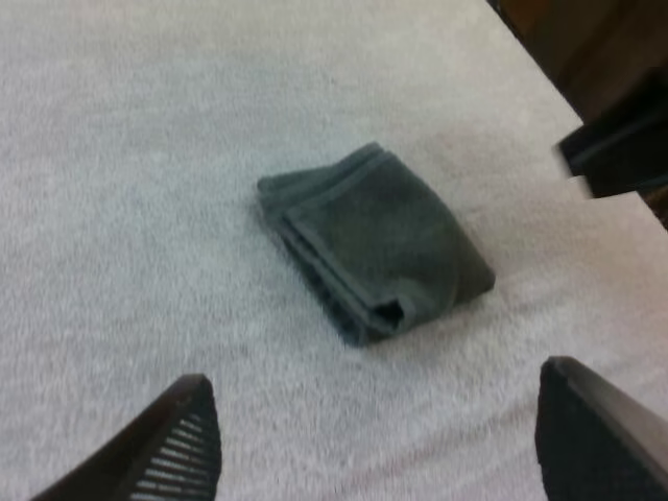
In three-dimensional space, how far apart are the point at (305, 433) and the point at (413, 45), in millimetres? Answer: About 362 millimetres
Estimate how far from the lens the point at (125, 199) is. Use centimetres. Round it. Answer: About 38 centimetres
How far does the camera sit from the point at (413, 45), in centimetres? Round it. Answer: About 55 centimetres
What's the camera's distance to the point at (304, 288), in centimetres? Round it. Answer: About 38 centimetres
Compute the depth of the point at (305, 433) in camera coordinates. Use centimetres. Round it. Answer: About 34 centimetres
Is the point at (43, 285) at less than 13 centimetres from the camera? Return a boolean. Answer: False
